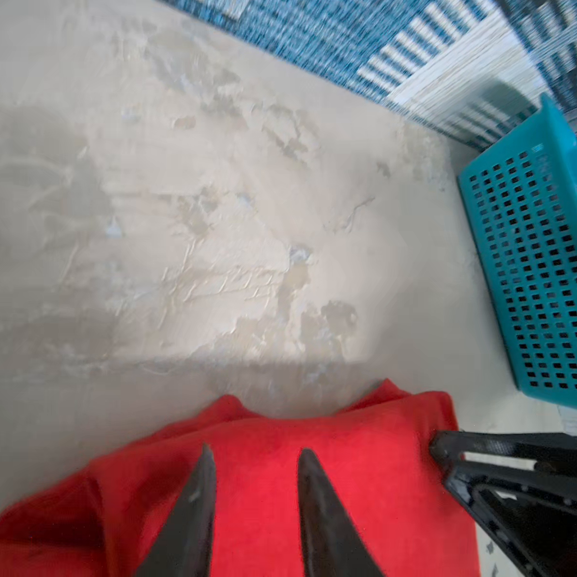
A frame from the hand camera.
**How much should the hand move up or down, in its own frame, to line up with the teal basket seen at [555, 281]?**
7.2 centimeters down

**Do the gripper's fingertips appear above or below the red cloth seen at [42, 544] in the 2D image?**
Above

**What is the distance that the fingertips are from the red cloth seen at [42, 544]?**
Roughly 6.8 centimeters

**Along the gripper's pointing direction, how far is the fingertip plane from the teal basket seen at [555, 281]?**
Roughly 24.6 centimeters

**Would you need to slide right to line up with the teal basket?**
Yes

